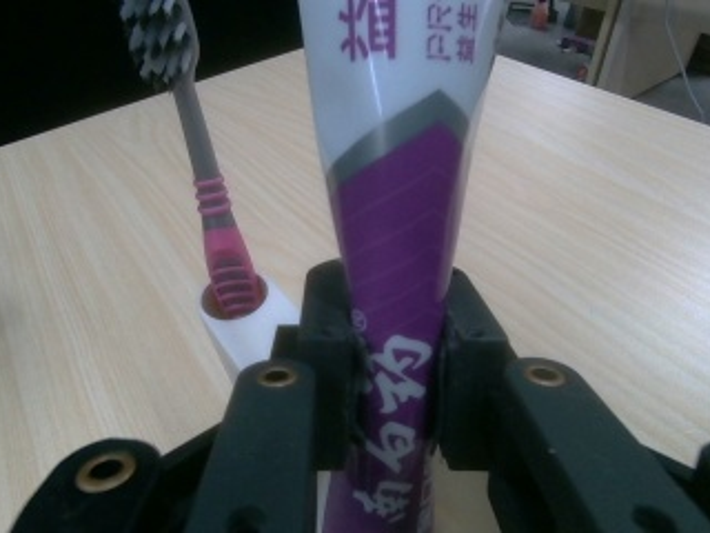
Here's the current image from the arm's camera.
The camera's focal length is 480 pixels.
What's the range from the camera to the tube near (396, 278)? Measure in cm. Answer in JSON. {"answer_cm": 7.0}
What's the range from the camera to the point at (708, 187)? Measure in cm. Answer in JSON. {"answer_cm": 32.7}
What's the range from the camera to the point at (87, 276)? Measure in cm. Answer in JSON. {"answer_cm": 28.9}
